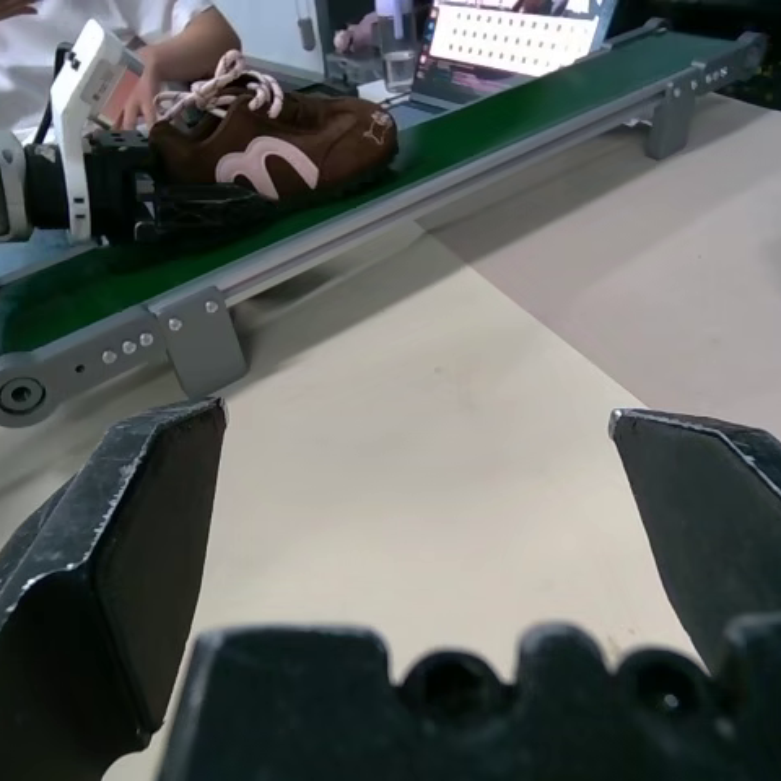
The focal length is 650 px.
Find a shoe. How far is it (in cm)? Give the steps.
Location: (293, 147)
Opposite edges: (159, 110), (396, 153)
Size in the image = sqrt((396 - 159)^2 + (153 - 110)^2) = 241 px
True size ≈ 15.1 cm
Depth = focal length * true size / size in the image = 650 * 15.1 / 241 = 40.7 cm
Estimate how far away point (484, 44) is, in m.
0.832
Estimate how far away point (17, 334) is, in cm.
33.7
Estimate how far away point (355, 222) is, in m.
0.399
